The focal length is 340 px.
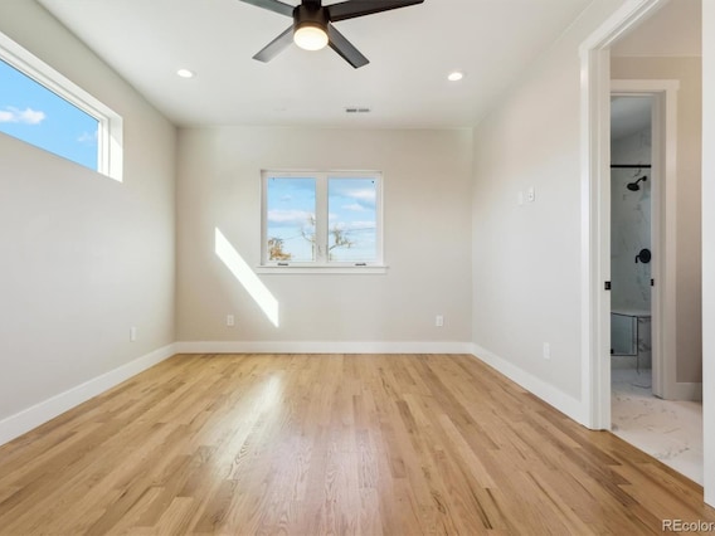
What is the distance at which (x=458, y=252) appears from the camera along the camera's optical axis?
405 centimetres

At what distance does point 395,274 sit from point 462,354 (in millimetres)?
1165

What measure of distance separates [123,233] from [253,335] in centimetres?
168

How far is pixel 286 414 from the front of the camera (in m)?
2.21

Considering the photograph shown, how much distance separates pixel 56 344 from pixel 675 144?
14.9 feet

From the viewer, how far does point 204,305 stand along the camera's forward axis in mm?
3835

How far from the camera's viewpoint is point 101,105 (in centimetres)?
257

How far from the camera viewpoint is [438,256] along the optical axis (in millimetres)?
4038

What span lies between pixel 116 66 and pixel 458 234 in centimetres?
359

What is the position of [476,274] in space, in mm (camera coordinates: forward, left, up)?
(3951, -1329, -78)

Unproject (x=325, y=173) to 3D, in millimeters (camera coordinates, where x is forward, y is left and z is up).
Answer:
(4013, 386, 1113)

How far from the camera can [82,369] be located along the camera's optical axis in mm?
2350

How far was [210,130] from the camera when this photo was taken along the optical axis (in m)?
3.87

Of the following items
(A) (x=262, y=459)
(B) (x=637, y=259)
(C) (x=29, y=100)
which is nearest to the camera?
(A) (x=262, y=459)

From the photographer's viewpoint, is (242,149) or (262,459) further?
(242,149)

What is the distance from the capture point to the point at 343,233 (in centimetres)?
407

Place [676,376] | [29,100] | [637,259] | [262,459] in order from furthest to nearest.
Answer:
[637,259] > [676,376] > [29,100] > [262,459]

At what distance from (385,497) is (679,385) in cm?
257

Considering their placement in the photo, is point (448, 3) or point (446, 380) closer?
point (448, 3)

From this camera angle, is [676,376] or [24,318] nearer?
[24,318]

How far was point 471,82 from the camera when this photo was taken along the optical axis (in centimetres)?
302

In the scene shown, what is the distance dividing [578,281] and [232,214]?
11.0ft

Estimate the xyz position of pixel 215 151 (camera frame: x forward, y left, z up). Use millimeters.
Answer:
(3866, 1632, 1335)
